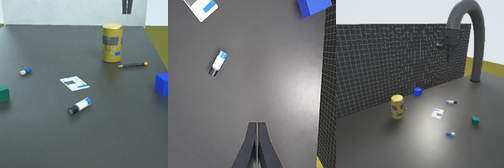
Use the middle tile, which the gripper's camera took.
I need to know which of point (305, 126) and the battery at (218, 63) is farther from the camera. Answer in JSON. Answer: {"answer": "point (305, 126)"}
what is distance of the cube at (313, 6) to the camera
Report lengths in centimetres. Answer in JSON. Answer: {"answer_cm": 26.4}
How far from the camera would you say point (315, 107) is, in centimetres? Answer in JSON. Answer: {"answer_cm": 37.0}
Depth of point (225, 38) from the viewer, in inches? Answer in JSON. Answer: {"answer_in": 12.9}
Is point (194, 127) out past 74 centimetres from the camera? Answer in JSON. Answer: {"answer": false}
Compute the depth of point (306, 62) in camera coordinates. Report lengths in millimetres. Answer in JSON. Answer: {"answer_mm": 337}
